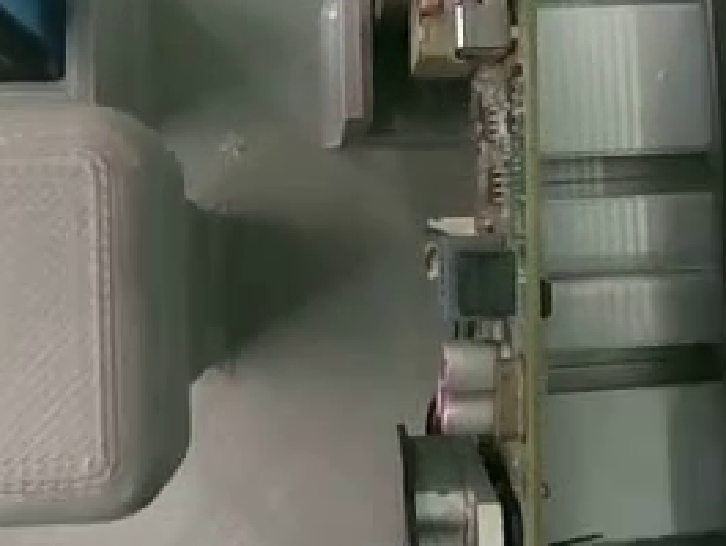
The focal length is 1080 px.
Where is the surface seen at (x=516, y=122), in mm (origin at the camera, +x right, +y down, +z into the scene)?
(19, -19, 133)

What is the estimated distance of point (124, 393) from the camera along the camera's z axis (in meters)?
0.07

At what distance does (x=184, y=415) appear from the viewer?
8.3 cm

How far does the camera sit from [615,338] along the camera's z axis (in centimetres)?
22.3

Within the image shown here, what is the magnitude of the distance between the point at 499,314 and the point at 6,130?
3.09 inches

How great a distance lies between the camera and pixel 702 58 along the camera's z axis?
22.1 centimetres

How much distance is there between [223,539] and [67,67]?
0.10 meters

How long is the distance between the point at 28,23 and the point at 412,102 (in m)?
0.07

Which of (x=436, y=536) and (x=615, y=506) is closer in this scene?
(x=436, y=536)

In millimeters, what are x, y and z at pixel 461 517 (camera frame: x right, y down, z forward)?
(12, 29, 130)

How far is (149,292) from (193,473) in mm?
145

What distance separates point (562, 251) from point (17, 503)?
0.16 m

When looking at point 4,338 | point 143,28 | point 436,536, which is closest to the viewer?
point 4,338

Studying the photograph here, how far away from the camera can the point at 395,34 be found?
179mm

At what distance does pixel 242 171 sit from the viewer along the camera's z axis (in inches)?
8.49

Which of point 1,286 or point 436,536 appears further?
point 436,536

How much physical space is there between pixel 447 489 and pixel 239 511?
9.2 centimetres

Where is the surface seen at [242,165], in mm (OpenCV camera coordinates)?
(-24, -21, 216)

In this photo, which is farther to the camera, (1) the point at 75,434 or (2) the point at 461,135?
(2) the point at 461,135

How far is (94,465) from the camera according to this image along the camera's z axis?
0.242ft

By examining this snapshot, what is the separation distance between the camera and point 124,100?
19.3 centimetres

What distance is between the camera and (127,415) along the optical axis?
75 mm

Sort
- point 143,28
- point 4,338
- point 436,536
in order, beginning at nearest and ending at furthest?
point 4,338 < point 436,536 < point 143,28
